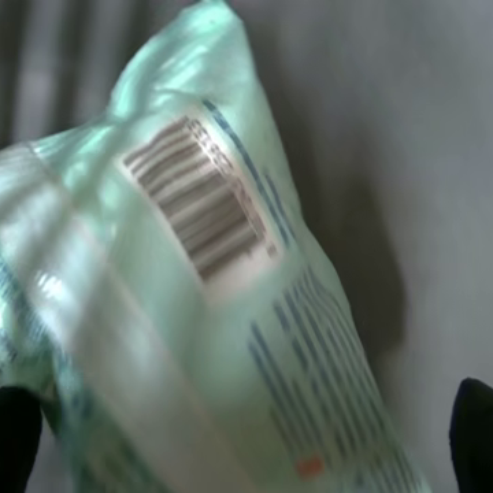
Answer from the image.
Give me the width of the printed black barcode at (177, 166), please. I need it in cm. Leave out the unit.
1.5
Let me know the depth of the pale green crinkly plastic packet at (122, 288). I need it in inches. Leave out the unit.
3.1
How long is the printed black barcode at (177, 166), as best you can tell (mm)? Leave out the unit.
27
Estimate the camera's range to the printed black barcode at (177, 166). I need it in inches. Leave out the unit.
3.2
